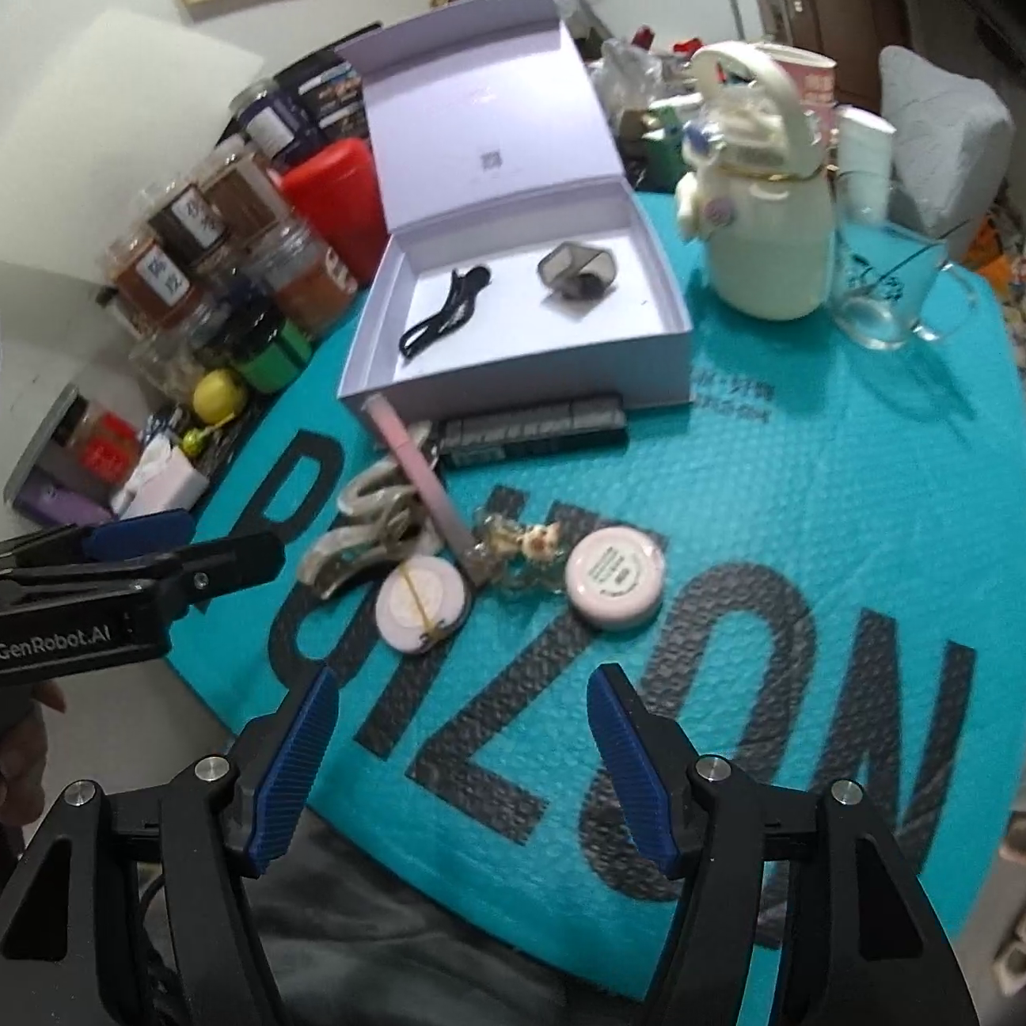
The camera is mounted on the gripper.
[request] The gripper's maximum opening is 7 cm. Is the compact near (422, 606) narrow enough to go between the fingers? Write 1 for yes and 0 for no.
[reply] 1
[request] I need the jar near (616, 579) at the compact near (422, 606). Do I move it left or right in the picture?
[reply] left
